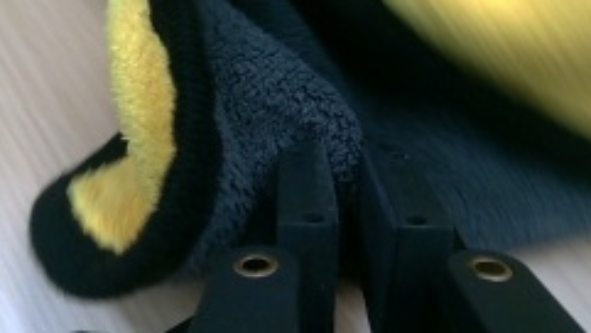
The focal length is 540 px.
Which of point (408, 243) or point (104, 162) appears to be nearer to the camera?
point (408, 243)

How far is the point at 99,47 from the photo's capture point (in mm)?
157

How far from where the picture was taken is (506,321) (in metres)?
0.059

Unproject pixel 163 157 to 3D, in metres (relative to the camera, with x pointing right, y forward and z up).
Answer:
(-0.024, 0.098, 0.002)

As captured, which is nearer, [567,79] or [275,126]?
[275,126]

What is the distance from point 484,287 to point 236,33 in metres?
0.079

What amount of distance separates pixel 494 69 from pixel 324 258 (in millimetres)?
87

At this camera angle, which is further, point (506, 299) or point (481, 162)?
point (481, 162)

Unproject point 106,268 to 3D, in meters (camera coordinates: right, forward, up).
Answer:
(-0.035, 0.098, -0.019)

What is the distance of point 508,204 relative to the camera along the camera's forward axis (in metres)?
0.128

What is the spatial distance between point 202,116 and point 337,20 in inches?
2.53

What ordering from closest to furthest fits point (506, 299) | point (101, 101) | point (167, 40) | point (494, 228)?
point (506, 299)
point (167, 40)
point (494, 228)
point (101, 101)

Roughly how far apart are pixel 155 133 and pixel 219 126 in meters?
0.012

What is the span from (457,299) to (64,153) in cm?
11.1

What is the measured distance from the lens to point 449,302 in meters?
0.068

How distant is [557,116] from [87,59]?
12.9 centimetres

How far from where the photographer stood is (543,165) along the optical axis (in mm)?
135

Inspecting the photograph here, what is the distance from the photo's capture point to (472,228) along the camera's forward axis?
0.123 meters

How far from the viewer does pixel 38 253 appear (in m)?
0.115

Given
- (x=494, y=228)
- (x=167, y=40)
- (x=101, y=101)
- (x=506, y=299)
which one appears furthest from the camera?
(x=101, y=101)

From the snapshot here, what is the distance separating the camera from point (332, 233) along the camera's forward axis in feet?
0.253

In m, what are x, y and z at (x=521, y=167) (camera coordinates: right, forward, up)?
(0.057, 0.134, 0.000)

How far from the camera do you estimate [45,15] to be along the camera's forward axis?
160 mm
